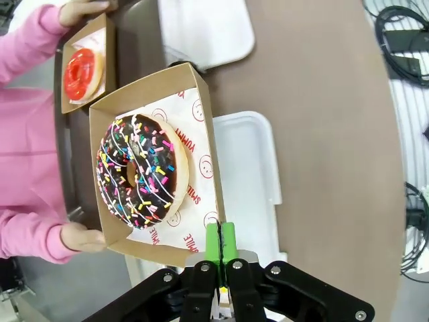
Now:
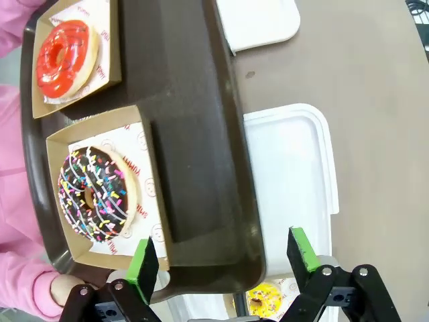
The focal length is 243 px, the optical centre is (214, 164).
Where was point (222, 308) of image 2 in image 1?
hidden
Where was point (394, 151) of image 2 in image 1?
[341, 152]
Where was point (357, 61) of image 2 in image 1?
[307, 72]
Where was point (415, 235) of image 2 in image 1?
[368, 236]
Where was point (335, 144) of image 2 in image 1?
[282, 145]
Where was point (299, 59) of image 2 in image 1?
[255, 73]
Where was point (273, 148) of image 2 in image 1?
[229, 146]
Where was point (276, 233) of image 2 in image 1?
[231, 216]
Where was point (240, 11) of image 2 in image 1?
[211, 36]
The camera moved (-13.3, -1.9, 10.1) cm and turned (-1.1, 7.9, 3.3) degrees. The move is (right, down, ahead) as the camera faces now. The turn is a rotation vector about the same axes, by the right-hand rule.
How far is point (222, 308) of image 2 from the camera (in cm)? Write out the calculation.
Match in image 1: hidden, so can't triangulate
Depth by eye ≈ 42.6 cm
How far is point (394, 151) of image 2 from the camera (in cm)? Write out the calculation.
Match in image 1: (341, 152)
Lens distortion: too large to triangulate
Depth by eye ≈ 33.4 cm
